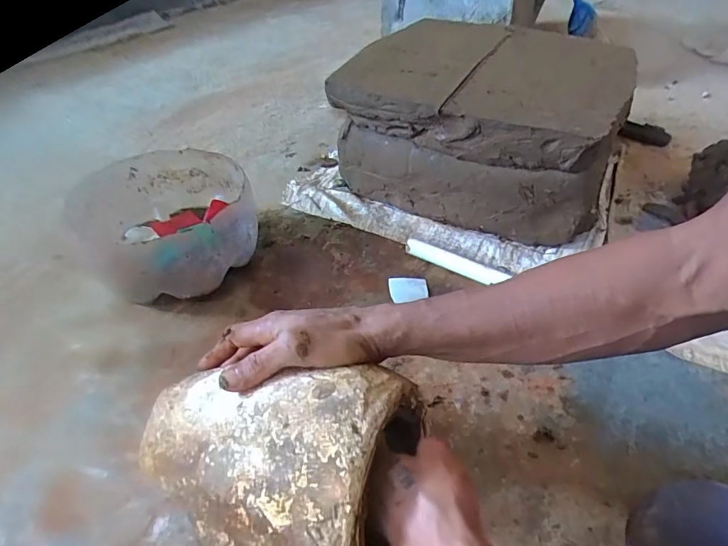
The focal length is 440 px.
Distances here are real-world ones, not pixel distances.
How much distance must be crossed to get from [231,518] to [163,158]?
579 millimetres

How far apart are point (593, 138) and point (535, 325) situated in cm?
33.5

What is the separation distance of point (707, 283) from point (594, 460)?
23.6cm

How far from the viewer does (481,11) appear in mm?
1093

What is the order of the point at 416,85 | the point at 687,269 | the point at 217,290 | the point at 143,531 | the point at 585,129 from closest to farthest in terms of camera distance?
1. the point at 687,269
2. the point at 143,531
3. the point at 585,129
4. the point at 217,290
5. the point at 416,85

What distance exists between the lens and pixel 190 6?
7.370 ft

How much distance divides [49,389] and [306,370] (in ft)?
1.276

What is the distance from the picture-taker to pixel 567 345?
0.327 meters

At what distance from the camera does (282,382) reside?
33.3cm

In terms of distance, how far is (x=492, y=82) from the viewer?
64.6 centimetres

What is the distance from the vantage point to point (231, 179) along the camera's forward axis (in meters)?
0.707

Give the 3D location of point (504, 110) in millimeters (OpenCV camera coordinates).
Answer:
(188, -217, 590)

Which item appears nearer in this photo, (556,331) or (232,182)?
(556,331)

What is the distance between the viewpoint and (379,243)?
0.707 m

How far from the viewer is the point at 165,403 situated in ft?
1.258

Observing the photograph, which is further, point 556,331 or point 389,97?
point 389,97

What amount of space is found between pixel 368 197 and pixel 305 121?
40.8cm

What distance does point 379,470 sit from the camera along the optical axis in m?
0.299

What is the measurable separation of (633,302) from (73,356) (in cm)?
62.0

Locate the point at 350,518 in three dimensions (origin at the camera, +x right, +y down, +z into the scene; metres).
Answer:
(-0.008, 0.147, 0.265)

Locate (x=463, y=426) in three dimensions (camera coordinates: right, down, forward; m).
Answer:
(0.108, 0.167, 0.479)

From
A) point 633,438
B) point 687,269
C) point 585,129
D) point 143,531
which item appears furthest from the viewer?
point 585,129

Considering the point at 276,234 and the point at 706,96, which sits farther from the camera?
the point at 706,96
